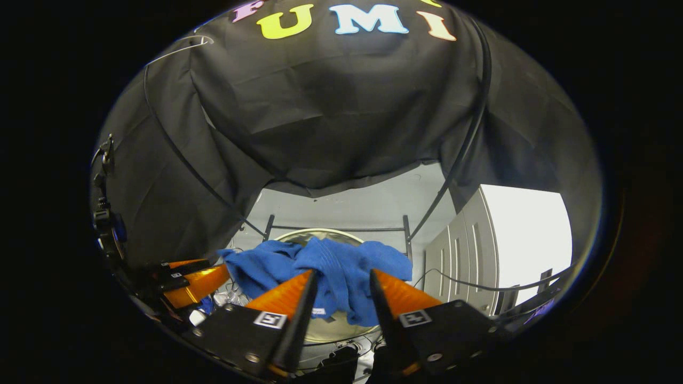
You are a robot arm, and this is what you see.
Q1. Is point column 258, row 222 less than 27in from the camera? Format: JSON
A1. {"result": false}

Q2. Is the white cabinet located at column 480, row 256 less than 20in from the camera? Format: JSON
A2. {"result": true}

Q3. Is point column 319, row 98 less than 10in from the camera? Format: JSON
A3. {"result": false}

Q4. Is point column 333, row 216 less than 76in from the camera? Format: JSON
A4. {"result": true}

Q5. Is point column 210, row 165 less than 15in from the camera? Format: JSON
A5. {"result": false}

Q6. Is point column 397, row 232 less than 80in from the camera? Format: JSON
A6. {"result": true}

